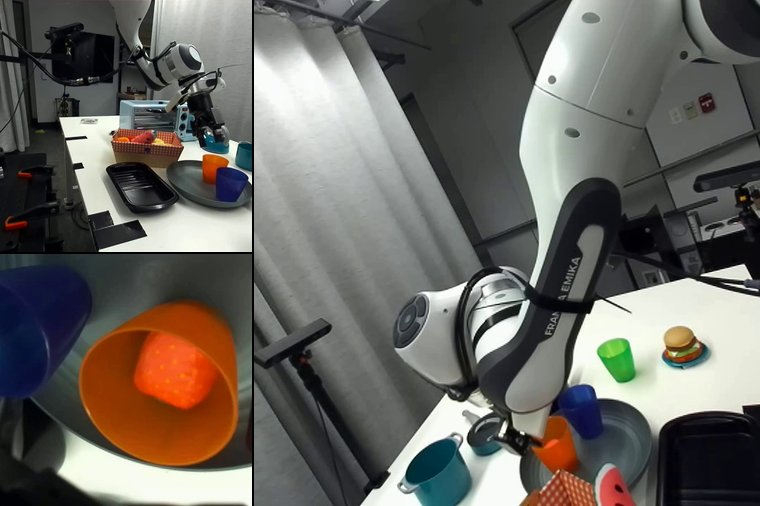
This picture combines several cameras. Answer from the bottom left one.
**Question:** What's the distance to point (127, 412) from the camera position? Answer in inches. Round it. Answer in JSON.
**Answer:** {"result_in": 10}

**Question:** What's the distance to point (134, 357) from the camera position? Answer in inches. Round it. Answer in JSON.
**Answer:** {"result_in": 10}

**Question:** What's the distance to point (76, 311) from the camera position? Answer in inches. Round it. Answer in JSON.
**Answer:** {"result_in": 10}

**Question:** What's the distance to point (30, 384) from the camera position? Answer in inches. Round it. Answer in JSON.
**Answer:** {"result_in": 10}

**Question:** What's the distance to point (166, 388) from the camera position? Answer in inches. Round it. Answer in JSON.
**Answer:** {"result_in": 9}

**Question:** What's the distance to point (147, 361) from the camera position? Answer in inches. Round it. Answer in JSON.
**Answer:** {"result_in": 9}

